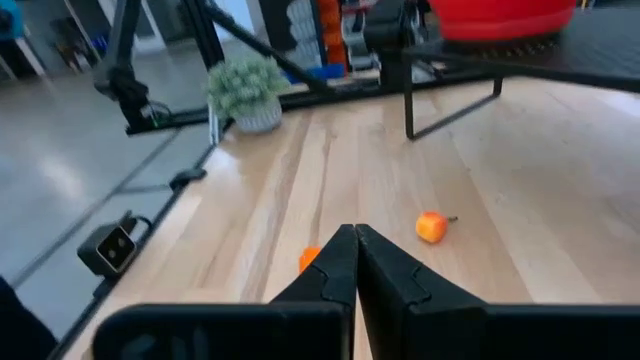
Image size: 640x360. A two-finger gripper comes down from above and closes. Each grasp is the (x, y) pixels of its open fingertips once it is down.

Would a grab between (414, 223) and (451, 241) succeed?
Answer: Yes

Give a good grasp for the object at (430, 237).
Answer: [[397, 234], [466, 231]]

